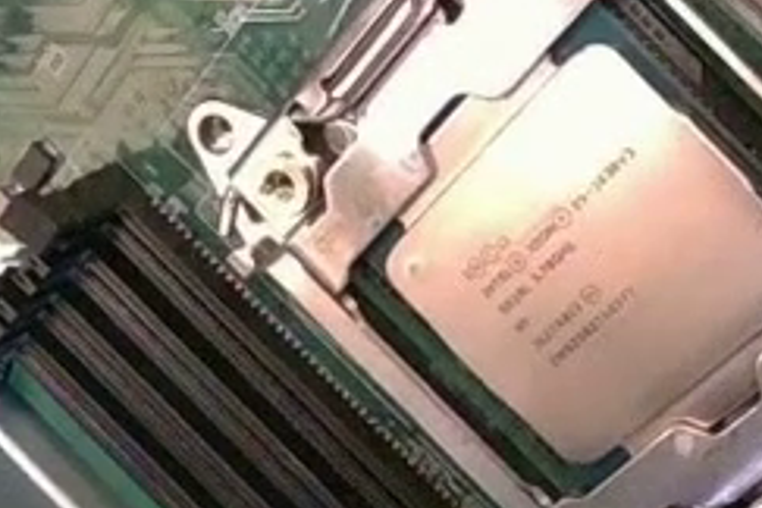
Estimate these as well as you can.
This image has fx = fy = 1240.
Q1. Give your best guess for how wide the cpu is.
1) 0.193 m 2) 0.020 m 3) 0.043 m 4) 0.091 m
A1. 3

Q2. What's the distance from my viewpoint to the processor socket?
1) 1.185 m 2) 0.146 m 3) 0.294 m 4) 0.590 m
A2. 2

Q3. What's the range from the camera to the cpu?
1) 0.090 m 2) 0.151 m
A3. 2

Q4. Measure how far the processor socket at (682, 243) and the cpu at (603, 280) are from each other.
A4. 0.011 m

